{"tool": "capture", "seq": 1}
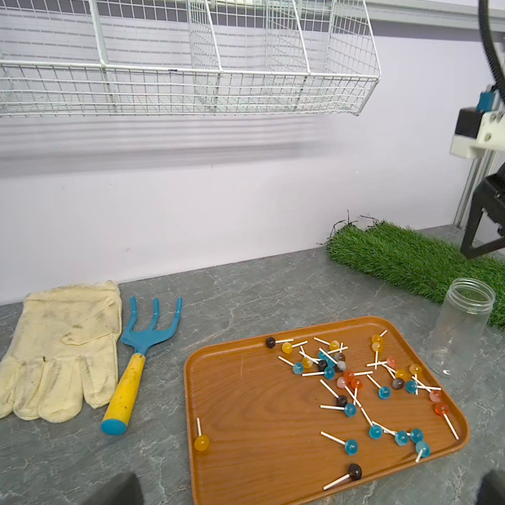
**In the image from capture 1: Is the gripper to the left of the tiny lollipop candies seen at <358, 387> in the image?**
Yep.

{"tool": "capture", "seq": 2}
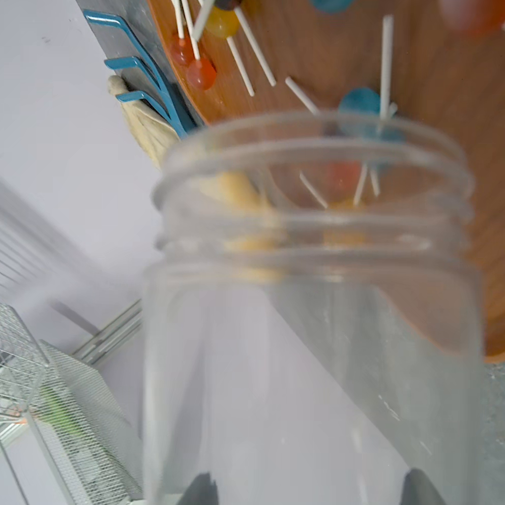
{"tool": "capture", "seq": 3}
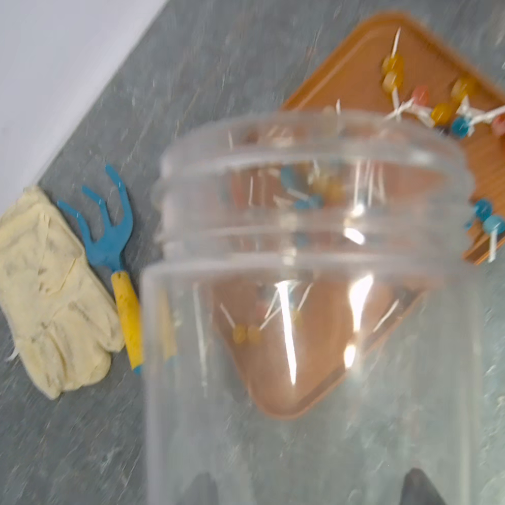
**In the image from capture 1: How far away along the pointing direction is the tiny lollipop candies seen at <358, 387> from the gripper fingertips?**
0.273 m.

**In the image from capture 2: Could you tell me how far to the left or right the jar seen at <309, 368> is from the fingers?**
Right: 0.001 m.

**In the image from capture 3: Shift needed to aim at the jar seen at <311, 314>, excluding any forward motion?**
Right: 0.002 m, up: 0.045 m.

